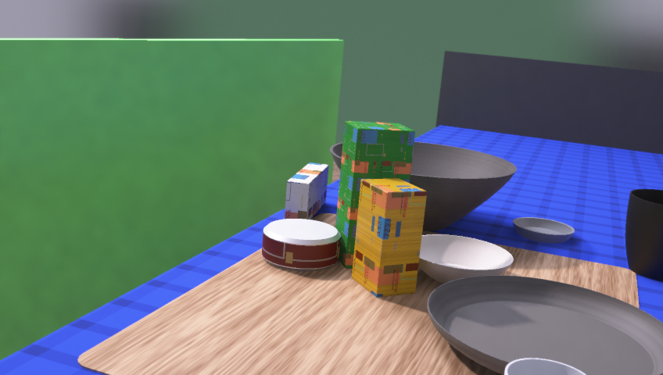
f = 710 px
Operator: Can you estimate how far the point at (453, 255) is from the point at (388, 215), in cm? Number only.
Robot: 16.7
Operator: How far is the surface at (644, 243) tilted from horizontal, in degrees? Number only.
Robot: 82
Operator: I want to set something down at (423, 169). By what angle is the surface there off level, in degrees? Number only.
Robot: 49
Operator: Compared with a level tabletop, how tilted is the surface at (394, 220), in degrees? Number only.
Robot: 90
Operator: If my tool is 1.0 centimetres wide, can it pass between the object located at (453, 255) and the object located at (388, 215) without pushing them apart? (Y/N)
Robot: Y
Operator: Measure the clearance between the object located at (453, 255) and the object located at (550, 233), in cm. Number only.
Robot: 14.7
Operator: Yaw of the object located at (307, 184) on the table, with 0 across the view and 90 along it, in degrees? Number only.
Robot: 79
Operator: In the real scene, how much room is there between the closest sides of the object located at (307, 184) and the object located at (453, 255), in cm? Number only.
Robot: 16.6
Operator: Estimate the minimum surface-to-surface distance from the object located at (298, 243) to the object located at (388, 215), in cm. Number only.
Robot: 3.0
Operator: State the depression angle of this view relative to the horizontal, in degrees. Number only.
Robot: 13
